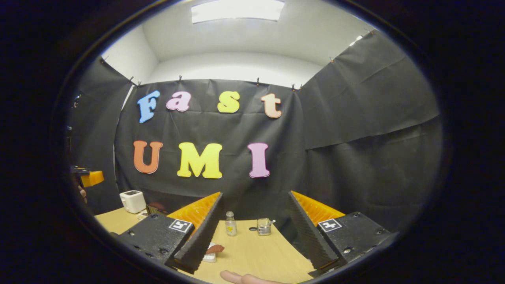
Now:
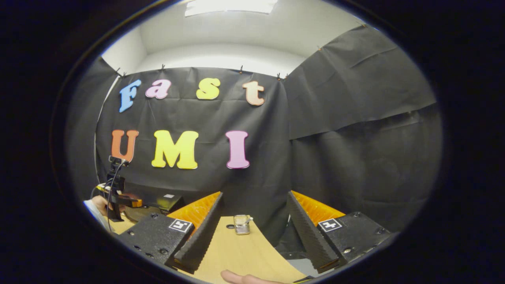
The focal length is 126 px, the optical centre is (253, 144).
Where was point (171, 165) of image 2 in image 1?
[197, 174]
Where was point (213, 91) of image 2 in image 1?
[233, 105]
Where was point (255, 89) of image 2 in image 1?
[272, 101]
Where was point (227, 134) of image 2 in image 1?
[249, 146]
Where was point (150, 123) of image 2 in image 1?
[174, 135]
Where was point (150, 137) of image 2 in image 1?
[174, 149]
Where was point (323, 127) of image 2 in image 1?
[336, 139]
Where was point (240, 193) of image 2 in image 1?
[260, 199]
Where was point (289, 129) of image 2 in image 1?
[305, 140]
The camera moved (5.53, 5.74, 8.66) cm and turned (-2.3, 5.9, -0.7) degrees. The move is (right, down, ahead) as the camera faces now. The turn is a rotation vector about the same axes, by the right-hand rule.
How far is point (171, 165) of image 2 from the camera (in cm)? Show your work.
In image 1: (197, 174)
Lens distortion: too large to triangulate
Depth ≈ 73.9 cm
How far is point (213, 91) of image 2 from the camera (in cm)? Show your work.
In image 1: (233, 105)
Lens distortion: too large to triangulate
Depth ≈ 91.7 cm
